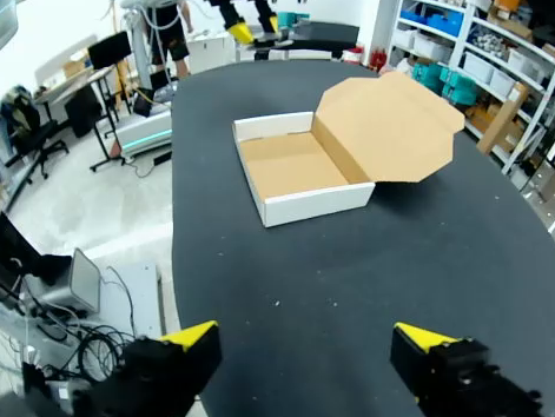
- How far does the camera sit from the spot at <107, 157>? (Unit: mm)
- About 1659 millimetres
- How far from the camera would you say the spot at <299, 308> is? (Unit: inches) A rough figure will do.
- About 9 inches
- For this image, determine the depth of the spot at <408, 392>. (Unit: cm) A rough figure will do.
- About 16 centimetres
